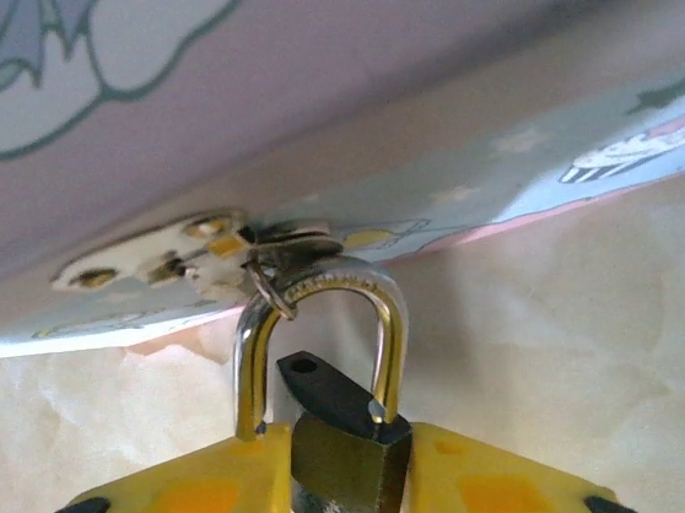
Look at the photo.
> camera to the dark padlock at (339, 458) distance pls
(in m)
0.082 m
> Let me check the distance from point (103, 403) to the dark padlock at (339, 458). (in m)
0.088 m
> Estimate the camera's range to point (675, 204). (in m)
0.084 m
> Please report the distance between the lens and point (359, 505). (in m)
0.082 m
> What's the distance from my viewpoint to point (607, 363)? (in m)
0.086 m
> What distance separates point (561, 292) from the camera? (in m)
0.091 m
